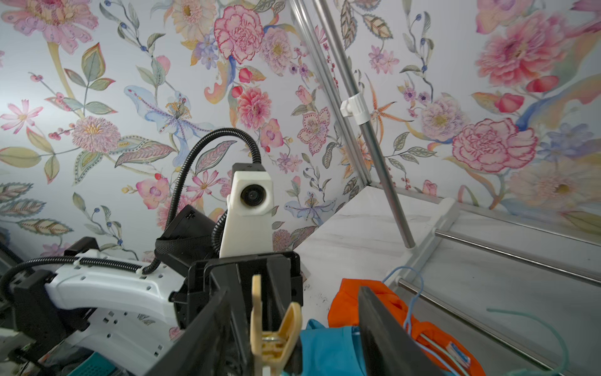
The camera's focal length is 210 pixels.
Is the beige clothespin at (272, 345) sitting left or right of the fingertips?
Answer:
The answer is left.
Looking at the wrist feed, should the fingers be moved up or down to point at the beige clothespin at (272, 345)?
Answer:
Shift down.
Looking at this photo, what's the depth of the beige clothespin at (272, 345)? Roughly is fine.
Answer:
4 inches, roughly.
